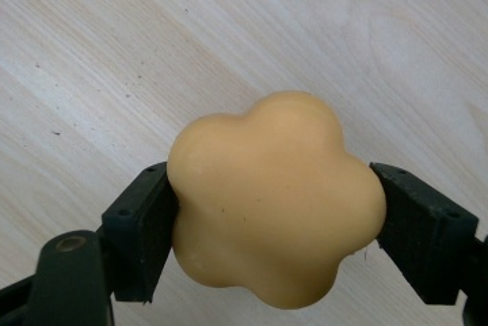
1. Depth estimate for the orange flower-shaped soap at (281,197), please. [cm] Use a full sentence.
The estimated depth of the orange flower-shaped soap at (281,197) from the camera is 6.8 cm.
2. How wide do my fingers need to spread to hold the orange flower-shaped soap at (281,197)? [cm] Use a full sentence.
Measured across, the orange flower-shaped soap at (281,197) comes to 5.5 cm.
